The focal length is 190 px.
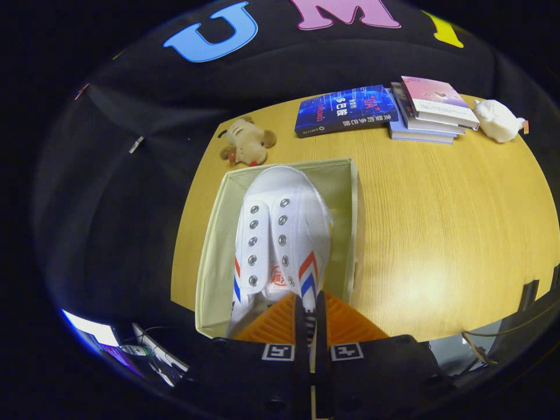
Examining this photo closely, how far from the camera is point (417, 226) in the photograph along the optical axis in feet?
0.90

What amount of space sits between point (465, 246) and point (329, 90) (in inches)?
28.70

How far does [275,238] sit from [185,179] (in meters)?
1.07

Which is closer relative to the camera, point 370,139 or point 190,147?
point 370,139

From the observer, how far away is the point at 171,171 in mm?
935

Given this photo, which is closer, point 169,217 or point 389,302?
point 389,302

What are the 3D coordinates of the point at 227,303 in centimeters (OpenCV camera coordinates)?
(-8.4, 15.6, 24.7)

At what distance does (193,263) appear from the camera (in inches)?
19.04

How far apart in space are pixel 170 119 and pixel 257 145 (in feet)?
2.11

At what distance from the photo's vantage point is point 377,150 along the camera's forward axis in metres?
0.38

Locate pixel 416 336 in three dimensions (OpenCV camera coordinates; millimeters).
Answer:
(216, 248, 188)

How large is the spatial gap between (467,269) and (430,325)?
5.18 inches

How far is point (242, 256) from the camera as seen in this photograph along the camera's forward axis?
0.14 m

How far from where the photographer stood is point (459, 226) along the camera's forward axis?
9.09 inches

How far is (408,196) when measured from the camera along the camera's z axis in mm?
305

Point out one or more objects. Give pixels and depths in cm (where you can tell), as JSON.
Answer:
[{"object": "blue book", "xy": [342, 109], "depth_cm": 40.0}, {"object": "small plush dog", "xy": [248, 143], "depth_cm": 49.5}, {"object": "open beige storage box", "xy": [355, 216], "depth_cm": 17.1}, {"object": "wooden table", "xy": [447, 233], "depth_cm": 24.1}, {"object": "white plush toy", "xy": [497, 120]}, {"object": "cable", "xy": [477, 349]}]

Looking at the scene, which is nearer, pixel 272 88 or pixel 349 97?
pixel 349 97

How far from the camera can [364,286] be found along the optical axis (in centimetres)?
27.7
